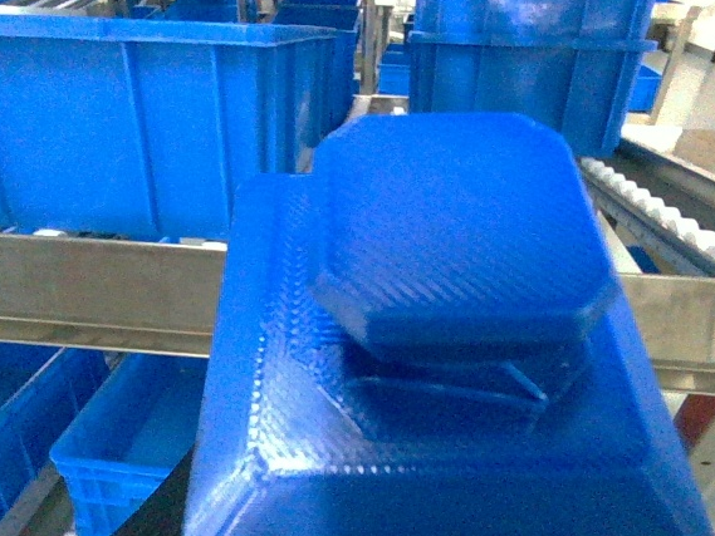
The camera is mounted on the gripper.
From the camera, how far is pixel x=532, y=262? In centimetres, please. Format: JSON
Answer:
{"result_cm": 5.8}
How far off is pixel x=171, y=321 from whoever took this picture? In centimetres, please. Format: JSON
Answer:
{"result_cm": 40.1}
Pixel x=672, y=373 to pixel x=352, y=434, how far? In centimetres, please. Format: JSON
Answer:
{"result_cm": 41.6}
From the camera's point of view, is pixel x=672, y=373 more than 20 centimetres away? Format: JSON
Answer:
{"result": true}
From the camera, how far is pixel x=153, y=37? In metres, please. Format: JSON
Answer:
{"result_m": 0.350}
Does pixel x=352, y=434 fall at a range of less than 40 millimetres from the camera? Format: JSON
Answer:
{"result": false}
